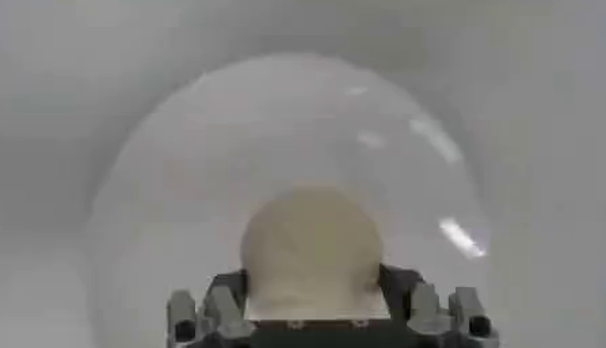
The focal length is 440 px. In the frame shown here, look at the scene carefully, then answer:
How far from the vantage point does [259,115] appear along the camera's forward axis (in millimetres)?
332

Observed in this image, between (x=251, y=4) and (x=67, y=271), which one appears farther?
(x=251, y=4)

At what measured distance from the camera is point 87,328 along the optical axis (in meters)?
0.306

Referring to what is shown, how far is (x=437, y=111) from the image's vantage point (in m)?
0.383

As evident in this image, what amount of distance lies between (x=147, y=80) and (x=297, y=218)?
0.186 metres

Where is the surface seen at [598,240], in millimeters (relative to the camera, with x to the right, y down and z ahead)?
(283, 64, 423)

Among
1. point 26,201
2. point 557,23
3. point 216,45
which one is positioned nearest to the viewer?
point 26,201

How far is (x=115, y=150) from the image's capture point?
1.037 feet

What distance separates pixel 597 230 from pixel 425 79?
0.744 feet

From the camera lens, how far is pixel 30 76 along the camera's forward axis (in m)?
0.303

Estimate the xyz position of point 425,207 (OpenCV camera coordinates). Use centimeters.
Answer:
(10.1, 2.8, 36.9)

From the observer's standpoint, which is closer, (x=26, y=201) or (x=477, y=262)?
(x=26, y=201)

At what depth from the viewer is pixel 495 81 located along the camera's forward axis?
0.399 metres

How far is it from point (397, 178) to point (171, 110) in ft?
0.605

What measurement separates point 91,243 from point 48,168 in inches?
2.42

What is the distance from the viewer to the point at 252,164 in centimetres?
33.5

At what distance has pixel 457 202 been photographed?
0.371 meters
